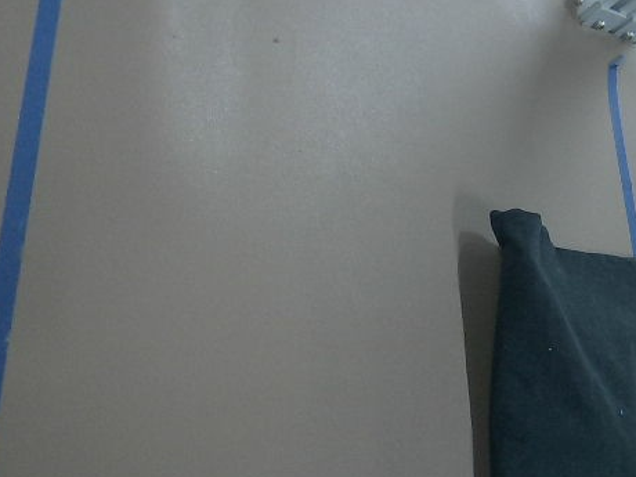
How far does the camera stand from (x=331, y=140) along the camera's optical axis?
0.378 meters

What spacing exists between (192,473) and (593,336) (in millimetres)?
252

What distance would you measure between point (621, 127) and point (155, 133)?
1.157 ft

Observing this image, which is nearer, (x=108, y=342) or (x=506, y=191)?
(x=108, y=342)

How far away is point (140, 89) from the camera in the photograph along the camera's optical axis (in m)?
0.341

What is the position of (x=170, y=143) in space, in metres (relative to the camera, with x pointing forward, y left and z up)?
(0.338, 0.076, 0.049)

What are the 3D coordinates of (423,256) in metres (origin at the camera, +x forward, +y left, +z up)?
(0.379, -0.063, -0.011)

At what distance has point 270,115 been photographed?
1.203 ft

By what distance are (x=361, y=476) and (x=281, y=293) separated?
101mm

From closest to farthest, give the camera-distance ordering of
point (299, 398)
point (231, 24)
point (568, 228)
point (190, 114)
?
point (299, 398), point (190, 114), point (231, 24), point (568, 228)

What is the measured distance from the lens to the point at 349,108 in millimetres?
390

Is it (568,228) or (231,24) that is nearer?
(231,24)

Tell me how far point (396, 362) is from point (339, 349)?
1.36 inches

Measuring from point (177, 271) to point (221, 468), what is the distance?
9.5 cm

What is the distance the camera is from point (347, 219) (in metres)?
0.366

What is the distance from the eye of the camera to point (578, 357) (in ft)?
1.177

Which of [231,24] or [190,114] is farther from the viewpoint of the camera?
[231,24]

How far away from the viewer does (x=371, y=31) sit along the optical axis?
0.415m

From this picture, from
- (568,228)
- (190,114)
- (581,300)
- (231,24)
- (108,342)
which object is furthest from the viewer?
(568,228)

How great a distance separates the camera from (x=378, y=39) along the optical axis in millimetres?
415

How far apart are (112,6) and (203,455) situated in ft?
0.771

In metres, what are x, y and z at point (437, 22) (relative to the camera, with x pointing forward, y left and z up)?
(0.440, -0.082, 0.149)

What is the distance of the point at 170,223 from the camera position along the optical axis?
325 millimetres
